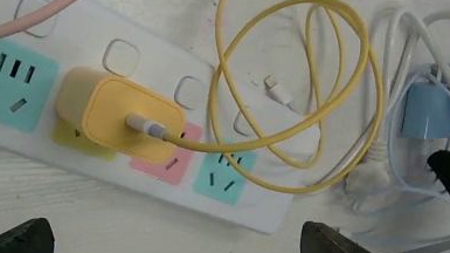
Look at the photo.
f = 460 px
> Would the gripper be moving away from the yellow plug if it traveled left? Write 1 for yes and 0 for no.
0
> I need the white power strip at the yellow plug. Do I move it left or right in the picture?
right
